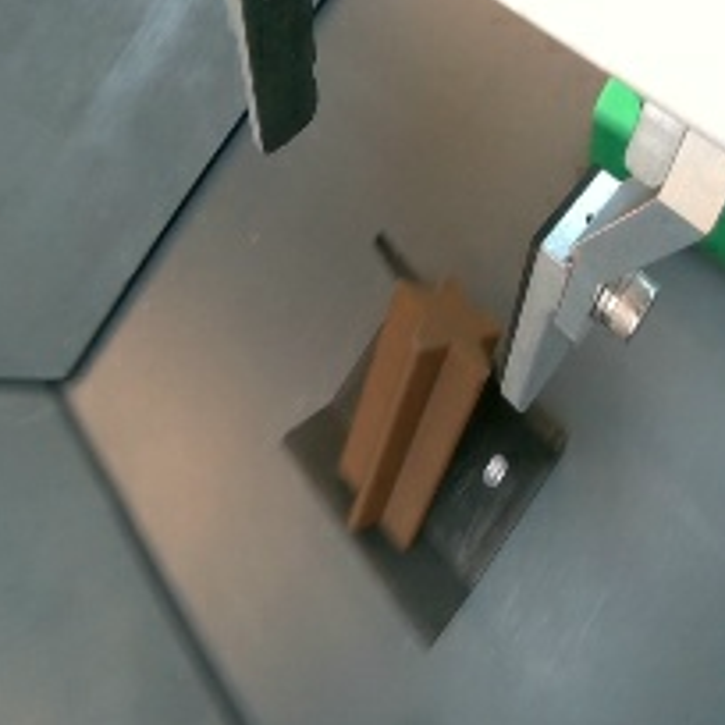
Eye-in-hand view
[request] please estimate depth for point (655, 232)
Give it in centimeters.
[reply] 9.6 cm
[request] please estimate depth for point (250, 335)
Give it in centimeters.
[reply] 38.7 cm
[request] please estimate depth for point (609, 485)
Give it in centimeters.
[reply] 30.5 cm
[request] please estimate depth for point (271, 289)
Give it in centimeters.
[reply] 38.7 cm
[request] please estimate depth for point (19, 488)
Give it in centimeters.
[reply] 38.2 cm
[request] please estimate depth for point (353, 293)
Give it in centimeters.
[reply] 36.8 cm
